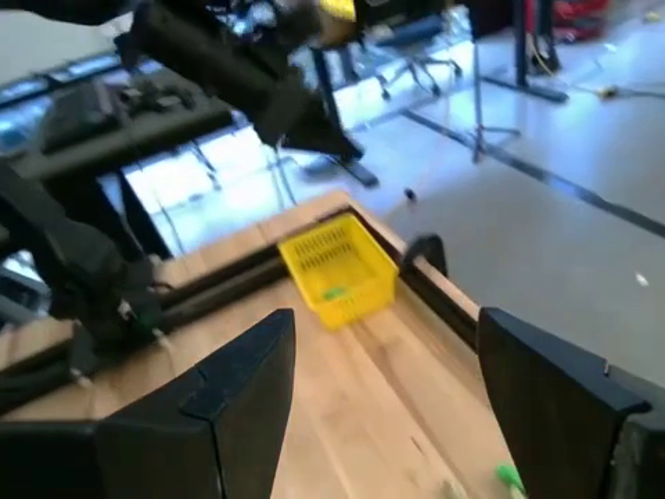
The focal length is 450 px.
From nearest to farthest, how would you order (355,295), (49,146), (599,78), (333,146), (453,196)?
(333,146) → (355,295) → (49,146) → (453,196) → (599,78)

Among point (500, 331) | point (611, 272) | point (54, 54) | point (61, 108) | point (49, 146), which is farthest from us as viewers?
point (54, 54)

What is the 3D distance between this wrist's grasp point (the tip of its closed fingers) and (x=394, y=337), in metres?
0.420

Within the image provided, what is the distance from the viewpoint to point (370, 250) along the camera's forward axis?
0.588 meters

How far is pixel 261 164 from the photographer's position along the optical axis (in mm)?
3072

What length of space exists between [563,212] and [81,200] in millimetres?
1833

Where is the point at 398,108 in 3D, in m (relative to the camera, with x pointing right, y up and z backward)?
(0.493, 1.043, -3.308)

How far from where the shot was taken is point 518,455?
8.4cm

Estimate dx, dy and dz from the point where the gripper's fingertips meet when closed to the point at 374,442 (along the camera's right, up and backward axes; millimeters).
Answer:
(25, -165, -314)

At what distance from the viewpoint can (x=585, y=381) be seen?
6.7cm

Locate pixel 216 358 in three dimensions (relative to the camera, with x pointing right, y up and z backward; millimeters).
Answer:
(-20, -19, -78)

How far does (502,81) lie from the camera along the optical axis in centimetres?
325.2

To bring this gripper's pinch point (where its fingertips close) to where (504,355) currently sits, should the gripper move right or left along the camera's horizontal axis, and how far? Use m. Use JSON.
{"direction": "right", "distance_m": 0.019}

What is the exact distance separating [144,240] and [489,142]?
2.022 m

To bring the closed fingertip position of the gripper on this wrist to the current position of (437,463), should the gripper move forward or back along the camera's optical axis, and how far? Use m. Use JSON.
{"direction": "forward", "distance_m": 0.283}

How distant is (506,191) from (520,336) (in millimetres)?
2249

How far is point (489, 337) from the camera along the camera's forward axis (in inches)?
3.81

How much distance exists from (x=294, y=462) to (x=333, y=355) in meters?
0.127

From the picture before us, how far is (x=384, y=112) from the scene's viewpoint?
333.1 centimetres

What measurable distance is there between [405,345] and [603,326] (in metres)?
1.253

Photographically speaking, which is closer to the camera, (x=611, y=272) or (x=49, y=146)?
(x=49, y=146)

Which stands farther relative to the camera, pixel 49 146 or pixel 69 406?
pixel 49 146

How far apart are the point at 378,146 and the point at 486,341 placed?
291.1cm

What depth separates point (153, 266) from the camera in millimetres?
729

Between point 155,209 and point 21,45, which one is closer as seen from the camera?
point 21,45

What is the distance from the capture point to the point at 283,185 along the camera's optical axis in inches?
108.12

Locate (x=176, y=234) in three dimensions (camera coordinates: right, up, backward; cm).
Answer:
(-87.7, 8.3, -257.5)
